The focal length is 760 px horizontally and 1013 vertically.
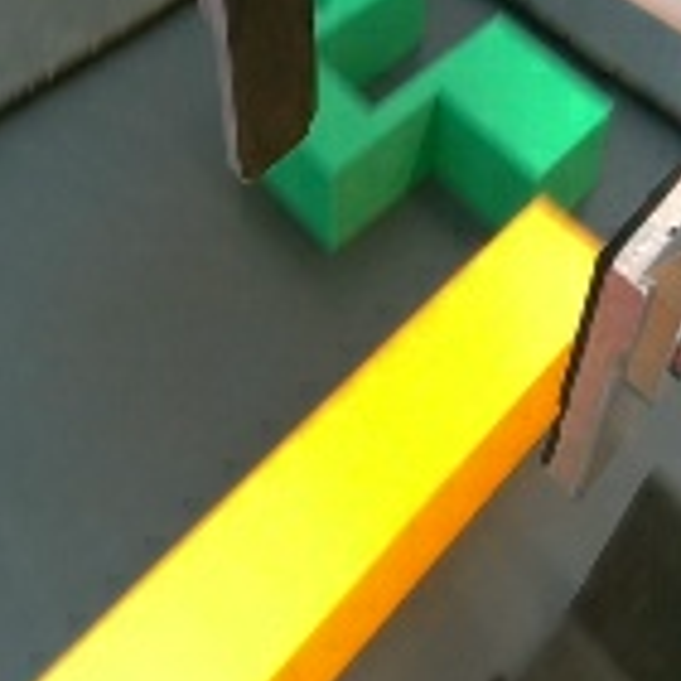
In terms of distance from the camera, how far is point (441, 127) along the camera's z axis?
30.4cm

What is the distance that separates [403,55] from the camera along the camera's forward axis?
1.172 feet

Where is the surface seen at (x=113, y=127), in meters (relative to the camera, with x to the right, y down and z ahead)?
(-0.097, -0.068, 0.333)

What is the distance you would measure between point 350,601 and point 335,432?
1.46 inches

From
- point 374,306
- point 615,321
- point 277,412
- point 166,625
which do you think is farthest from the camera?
point 374,306

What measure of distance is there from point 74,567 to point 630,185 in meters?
0.243

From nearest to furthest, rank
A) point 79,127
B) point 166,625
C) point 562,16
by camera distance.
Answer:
point 166,625 → point 79,127 → point 562,16

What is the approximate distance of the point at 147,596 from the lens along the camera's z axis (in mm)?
188

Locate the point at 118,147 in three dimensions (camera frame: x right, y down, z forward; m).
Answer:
(-0.094, -0.061, 0.328)

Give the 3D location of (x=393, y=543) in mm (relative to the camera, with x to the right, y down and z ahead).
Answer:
(14, 40, 196)

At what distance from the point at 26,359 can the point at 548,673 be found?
193mm

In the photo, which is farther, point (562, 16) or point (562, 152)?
point (562, 16)

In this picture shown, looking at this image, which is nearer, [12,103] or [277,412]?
[277,412]

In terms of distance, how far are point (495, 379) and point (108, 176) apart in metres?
0.181

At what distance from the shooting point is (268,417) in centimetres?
26.0

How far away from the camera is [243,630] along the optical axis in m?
0.183

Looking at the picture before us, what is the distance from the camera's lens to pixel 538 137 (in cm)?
28.5

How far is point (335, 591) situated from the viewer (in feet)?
0.617

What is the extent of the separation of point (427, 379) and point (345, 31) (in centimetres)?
14.9

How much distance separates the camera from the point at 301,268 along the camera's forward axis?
0.962ft

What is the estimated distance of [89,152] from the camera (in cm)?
32.6

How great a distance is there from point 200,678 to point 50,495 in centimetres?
9.3

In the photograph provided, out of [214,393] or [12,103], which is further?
[12,103]
